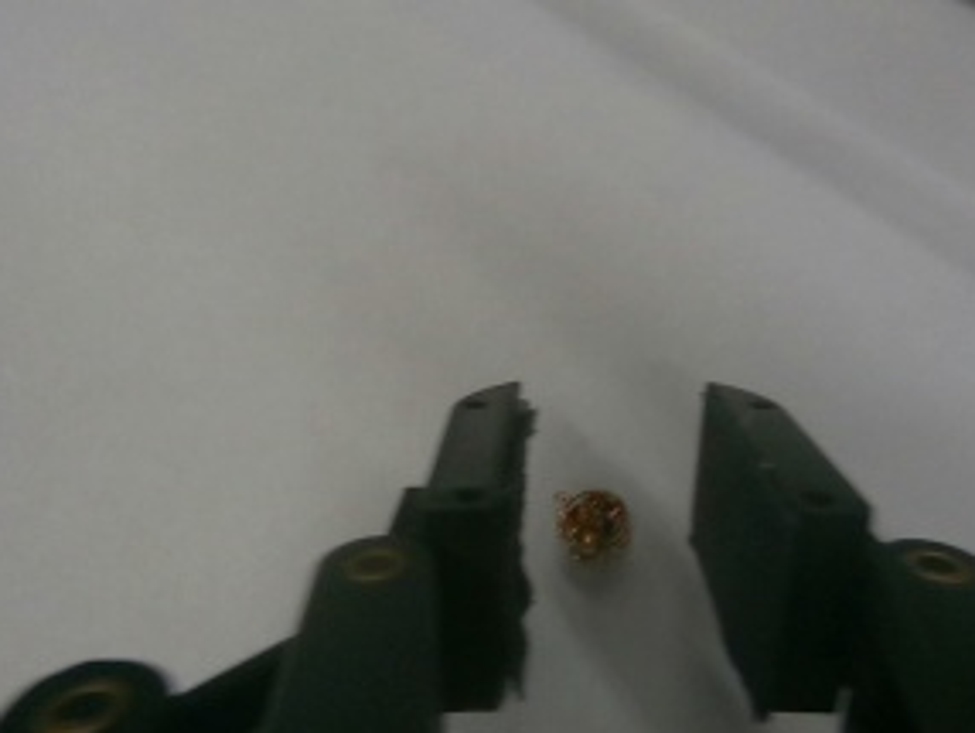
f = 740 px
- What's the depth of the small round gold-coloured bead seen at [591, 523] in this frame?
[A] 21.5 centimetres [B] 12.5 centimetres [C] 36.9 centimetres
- B
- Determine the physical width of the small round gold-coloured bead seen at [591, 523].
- 1.2 centimetres
